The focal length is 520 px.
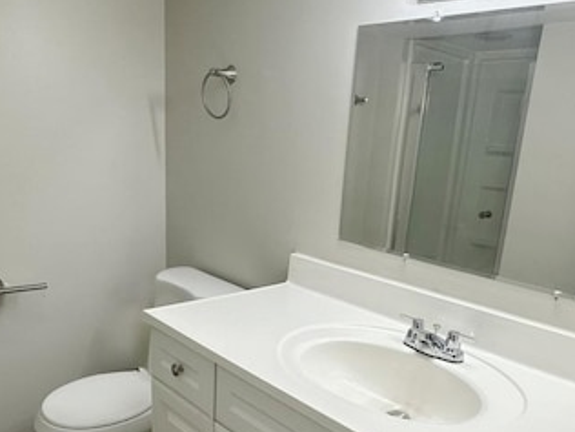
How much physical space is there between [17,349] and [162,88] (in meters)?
1.24

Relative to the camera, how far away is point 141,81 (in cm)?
226

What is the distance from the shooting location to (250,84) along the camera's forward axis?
6.31ft

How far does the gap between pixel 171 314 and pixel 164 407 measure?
28 cm

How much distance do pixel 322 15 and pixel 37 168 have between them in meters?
1.19

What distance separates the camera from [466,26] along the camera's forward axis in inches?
53.3

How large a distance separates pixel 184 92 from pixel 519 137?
1419 mm

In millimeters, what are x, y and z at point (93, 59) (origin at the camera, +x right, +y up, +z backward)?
(-745, 585, -2111)

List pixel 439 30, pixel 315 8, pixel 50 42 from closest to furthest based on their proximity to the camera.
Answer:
1. pixel 439 30
2. pixel 315 8
3. pixel 50 42

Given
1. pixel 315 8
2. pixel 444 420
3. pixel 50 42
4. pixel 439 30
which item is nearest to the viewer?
pixel 444 420

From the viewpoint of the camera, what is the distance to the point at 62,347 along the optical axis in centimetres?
217

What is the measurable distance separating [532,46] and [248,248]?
45.5 inches

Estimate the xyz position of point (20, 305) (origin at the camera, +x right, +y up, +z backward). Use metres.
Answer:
(-1.05, -0.36, -2.04)

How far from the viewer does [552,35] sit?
121 cm

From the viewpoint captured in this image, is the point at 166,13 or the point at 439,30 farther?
the point at 166,13

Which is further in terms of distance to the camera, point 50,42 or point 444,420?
point 50,42

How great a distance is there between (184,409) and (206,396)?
0.13 metres

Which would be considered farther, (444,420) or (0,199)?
(0,199)

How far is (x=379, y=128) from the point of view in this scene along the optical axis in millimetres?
1557

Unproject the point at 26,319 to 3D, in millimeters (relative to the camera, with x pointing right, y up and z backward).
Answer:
(-1044, -427, -2055)

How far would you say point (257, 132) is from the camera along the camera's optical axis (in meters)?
1.91

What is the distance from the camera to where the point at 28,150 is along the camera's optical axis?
1986mm

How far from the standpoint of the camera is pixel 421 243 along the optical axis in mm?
1462
